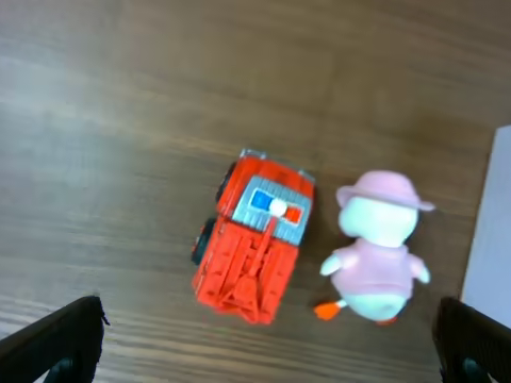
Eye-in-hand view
[request] Tell me: which way should the gripper move sideways to line up with the smooth duckling, left or right?
[reply] right
[request] how far and which way, in camera directions (left/right, up/down, forward/back), is the smooth duckling at pixel (374, 255) from the boxy red truck at pixel (254, 252)? Report lengths in millimeters.
[reply] right: 77, down: 10, forward: 42
